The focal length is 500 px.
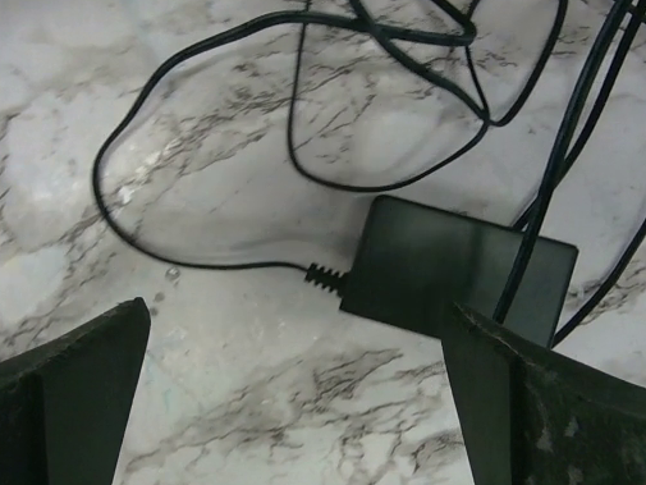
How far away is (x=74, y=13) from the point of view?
18.3 centimetres

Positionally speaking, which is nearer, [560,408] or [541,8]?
[560,408]

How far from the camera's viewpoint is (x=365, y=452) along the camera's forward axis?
0.225m

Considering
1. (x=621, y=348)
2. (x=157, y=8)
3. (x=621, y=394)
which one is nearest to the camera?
(x=621, y=394)

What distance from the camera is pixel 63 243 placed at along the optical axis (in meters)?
0.202

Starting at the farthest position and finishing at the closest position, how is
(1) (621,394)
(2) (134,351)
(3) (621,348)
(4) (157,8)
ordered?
(3) (621,348), (4) (157,8), (2) (134,351), (1) (621,394)

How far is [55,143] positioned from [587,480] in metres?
0.201

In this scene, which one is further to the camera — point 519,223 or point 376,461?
point 376,461

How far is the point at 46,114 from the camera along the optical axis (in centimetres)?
19.0

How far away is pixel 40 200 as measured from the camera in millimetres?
198

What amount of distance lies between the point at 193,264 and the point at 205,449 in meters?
0.087

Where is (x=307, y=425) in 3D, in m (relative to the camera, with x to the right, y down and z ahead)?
(-0.007, 0.082, 0.222)

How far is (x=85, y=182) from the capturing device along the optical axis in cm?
19.6

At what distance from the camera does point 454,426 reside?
0.733 ft

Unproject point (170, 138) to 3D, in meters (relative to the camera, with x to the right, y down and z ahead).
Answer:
(-0.059, -0.040, 0.193)

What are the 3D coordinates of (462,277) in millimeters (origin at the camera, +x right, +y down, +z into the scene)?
(47, 12, 172)

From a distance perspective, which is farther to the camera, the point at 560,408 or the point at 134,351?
the point at 134,351

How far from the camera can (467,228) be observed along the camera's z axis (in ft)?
0.559

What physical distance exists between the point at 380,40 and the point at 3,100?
14.6 centimetres

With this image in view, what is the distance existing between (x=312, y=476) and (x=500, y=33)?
0.202 m

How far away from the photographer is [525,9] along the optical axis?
0.609 feet

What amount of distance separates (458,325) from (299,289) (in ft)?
0.285

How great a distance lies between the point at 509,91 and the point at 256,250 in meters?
0.116
